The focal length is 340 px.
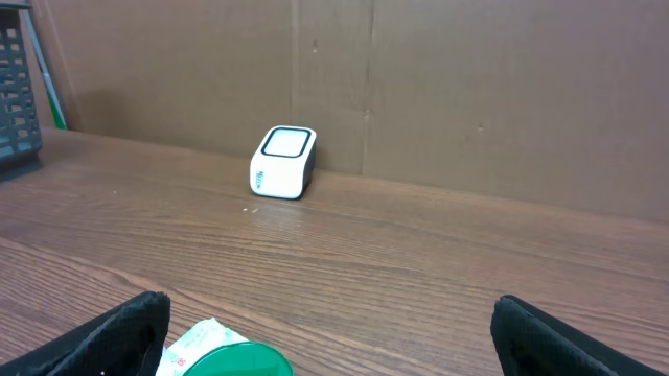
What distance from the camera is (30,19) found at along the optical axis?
2.656 feet

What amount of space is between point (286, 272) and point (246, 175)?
0.295 m

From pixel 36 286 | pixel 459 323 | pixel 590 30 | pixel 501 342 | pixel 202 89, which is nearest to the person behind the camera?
pixel 501 342

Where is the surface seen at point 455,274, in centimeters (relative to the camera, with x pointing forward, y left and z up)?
(40.3, -14.7, -10.4)

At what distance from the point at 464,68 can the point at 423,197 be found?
21.9 centimetres

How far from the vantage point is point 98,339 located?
69 millimetres

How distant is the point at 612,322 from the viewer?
0.342 meters

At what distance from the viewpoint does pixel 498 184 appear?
1.934 feet

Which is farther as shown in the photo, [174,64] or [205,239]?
[174,64]

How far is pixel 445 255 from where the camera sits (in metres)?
0.437

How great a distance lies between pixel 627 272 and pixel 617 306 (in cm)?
8.2

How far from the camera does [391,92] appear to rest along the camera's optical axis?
588mm

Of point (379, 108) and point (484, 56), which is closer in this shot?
point (484, 56)

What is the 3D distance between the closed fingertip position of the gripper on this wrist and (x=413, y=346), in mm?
252

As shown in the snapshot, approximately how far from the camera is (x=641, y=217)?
1.759 ft

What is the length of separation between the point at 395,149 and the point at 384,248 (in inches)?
9.35

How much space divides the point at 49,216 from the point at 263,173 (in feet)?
1.030

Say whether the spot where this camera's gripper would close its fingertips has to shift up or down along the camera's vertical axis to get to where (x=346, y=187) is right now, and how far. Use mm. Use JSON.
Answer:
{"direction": "up", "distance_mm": 33}

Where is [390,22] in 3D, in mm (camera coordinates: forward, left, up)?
(544, -95, 265)

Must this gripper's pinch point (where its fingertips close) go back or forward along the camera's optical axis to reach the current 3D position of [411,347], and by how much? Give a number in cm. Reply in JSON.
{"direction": "forward", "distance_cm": 21.3}

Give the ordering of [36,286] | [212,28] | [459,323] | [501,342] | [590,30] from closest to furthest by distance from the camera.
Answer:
[501,342] < [459,323] < [36,286] < [590,30] < [212,28]

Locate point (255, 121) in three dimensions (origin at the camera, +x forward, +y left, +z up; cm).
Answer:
(70.3, 15.7, 13.5)

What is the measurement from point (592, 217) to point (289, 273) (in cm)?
49.3

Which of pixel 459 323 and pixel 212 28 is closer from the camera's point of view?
pixel 459 323

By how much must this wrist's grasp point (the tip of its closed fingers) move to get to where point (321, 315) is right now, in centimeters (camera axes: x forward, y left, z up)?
(24.4, 1.0, -9.5)

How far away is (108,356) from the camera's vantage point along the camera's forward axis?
7.2 cm

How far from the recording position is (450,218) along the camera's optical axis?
0.522 metres
